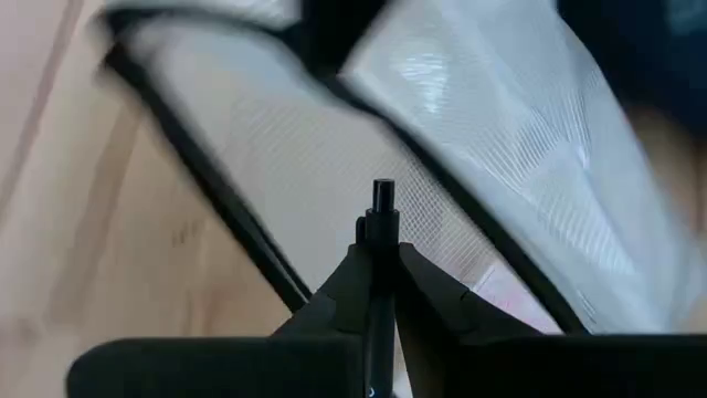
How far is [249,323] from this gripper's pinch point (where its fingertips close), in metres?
0.110

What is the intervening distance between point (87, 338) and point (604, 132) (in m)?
0.346

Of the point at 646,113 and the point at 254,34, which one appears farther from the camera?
the point at 646,113

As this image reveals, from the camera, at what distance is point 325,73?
0.724 feet

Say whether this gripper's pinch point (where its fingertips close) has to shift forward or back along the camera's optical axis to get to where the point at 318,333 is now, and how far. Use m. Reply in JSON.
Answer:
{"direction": "back", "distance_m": 0.052}

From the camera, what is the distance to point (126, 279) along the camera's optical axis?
0.581ft

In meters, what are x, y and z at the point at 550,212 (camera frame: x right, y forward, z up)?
(0.133, 0.239, -0.008)

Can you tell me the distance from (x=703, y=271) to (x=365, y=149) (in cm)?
27.0

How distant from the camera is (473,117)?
23.5 centimetres

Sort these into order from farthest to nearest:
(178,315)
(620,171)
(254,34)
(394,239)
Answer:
(620,171) → (254,34) → (178,315) → (394,239)

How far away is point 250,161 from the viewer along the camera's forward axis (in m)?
0.202

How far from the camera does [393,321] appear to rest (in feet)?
0.318

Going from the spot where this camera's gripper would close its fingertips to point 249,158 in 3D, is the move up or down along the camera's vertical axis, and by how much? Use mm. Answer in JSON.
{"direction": "up", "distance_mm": 42}

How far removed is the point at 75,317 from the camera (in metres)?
0.169

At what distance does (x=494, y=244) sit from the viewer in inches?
8.93

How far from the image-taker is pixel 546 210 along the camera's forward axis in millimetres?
238

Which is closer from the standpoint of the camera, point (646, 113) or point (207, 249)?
point (207, 249)

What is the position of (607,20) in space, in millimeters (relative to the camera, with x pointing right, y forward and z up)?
(187, 260, 132)

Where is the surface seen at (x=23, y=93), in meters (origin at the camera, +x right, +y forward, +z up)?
(-0.166, 0.181, 0.054)

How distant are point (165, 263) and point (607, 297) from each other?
275mm

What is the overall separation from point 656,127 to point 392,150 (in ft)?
0.732

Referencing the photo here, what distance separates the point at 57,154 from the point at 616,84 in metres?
0.372

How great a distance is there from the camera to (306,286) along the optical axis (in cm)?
19.7

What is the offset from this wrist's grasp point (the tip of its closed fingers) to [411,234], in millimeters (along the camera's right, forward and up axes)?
(26, 107, -2)

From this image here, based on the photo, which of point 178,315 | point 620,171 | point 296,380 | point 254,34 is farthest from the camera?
point 620,171

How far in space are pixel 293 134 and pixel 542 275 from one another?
0.593 ft

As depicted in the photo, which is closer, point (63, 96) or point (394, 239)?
point (394, 239)
